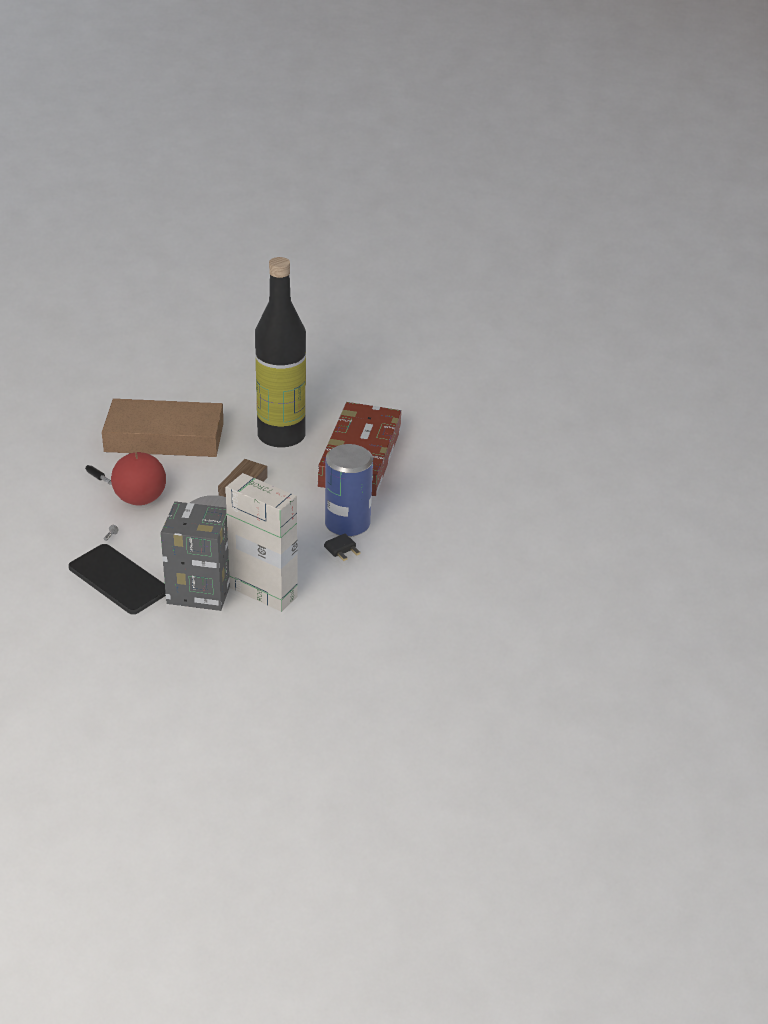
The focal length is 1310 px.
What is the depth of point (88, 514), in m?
1.900
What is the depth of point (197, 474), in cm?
198.5
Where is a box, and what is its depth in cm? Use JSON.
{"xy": [262, 541], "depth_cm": 169.7}
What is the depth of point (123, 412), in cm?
203.9
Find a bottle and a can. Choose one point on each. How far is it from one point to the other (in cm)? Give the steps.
Bottle: pixel (280, 364), depth ≈ 195.4 cm
Can: pixel (348, 490), depth ≈ 182.6 cm
Gap across the image ≈ 21.6 cm
Depth gap = 195.4 - 182.6 = 12.8 cm
Distance = √(gap across the image² + depth gap²) = √(21.6² + 12.8²) = 25.1 cm
